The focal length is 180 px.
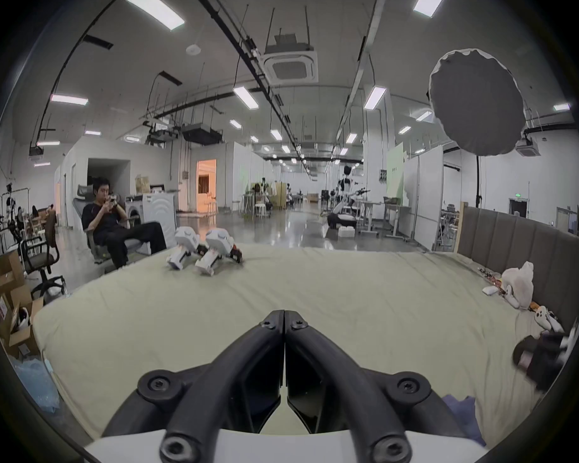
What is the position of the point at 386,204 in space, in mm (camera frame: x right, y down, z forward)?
(2071, -592, 3450)

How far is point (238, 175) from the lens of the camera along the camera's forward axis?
6.638 metres

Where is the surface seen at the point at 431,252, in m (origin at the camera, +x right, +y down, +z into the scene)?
(0.958, 0.139, 0.953)

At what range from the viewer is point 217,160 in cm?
639.2

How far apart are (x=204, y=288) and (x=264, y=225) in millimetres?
3929

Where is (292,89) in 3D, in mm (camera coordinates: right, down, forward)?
(131, -5111, 5091)

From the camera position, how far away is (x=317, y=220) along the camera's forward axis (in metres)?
5.153

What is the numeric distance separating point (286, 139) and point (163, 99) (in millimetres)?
5438

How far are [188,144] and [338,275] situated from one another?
8.005 metres

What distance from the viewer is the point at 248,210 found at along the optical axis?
640.9 cm

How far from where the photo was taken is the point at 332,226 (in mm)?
4067

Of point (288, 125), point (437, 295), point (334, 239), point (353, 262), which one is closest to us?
point (437, 295)

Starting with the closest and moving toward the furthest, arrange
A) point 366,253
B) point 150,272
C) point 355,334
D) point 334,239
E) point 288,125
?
point 355,334 → point 150,272 → point 366,253 → point 334,239 → point 288,125

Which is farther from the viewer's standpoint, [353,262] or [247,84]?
[247,84]

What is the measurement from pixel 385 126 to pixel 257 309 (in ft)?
21.778

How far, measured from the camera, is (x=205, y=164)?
653.0 cm

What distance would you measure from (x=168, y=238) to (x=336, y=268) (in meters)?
2.426

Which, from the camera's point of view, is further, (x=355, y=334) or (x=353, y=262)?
(x=353, y=262)

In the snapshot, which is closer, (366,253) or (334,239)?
(366,253)

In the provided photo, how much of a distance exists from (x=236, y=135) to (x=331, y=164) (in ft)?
13.833

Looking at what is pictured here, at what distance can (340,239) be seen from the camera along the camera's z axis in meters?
3.305

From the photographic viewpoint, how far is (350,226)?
383.1cm

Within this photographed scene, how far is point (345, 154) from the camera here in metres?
6.757
